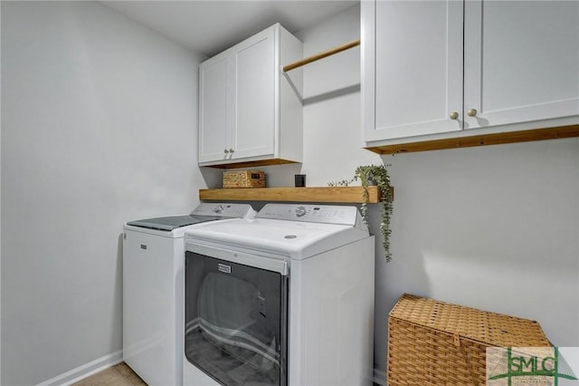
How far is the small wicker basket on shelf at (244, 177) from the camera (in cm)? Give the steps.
Edge pixels: (222, 178), (266, 178)
Real span: about 36.7 cm
Span in pixels = 266 - 222 = 44 px
Focal length: about 270 px
Distance from the camera = focal length * real span / span in pixels = 270 * 36.7 / 44 = 225.2 cm
